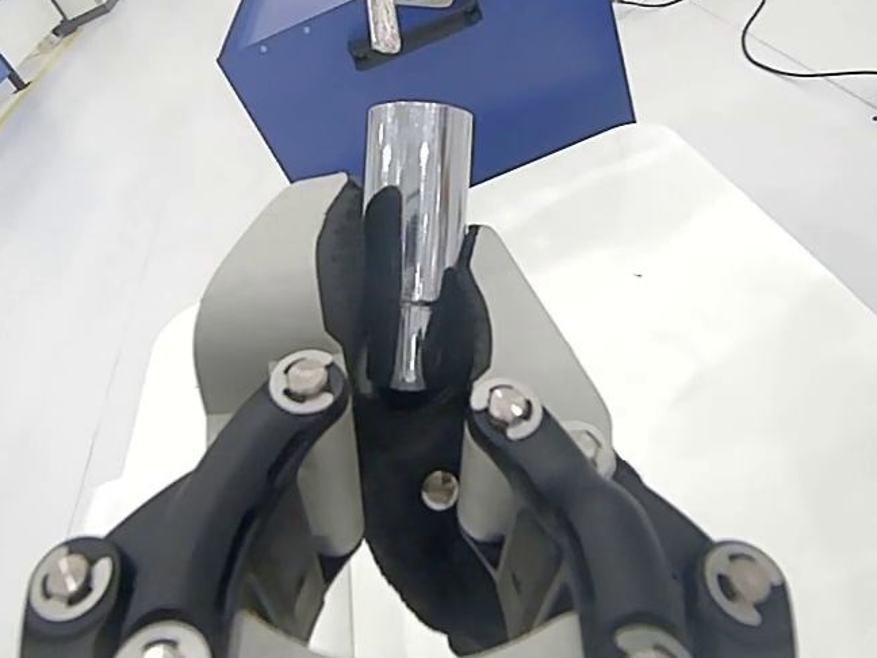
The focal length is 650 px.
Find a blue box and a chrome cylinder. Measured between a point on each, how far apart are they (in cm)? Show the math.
Blue box: at (539, 71), depth ≈ 70.1 cm
Chrome cylinder: at (418, 145), depth ≈ 11.5 cm
Difference across the image ≈ 21.8 cm
Depth difference = 70.1 - 11.5 = 58.6 cm
Distance = √(difference across the image² + depth difference²) = √(21.8² + 58.6²) = 62.5 cm
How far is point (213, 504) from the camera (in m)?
0.072
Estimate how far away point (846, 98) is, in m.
1.530
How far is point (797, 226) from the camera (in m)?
1.303
